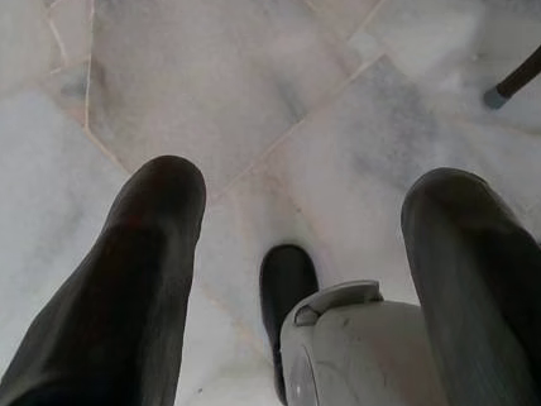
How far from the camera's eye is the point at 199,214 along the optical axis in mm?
104

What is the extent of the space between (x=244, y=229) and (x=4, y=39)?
39.4cm

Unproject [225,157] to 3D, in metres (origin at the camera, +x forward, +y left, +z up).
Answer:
(0.651, 0.058, 0.059)

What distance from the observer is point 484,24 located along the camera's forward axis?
25.87 inches

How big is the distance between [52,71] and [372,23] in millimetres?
415

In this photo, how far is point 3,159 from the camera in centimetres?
64.9

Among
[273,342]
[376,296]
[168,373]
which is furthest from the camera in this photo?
[273,342]

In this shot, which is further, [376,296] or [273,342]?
[273,342]

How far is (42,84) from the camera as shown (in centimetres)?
64.7

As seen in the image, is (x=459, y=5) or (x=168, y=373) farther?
(x=459, y=5)

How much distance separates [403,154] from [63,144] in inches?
17.03

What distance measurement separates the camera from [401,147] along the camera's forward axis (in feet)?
2.154

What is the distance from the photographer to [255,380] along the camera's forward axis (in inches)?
25.69

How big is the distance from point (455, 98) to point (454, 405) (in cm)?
63.1

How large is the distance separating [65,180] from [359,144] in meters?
0.376

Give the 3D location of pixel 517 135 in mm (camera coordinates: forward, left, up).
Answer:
(660, -317, 87)

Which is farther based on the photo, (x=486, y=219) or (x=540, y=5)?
(x=540, y=5)

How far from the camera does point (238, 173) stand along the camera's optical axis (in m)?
0.651

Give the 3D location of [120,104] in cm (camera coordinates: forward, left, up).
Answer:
(64.8, 19.2, 12.6)

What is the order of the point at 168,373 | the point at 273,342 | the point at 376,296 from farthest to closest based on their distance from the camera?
the point at 273,342, the point at 376,296, the point at 168,373

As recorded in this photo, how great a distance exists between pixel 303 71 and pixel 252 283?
27.7cm

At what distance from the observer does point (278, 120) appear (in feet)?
2.139

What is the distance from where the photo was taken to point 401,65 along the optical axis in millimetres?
655
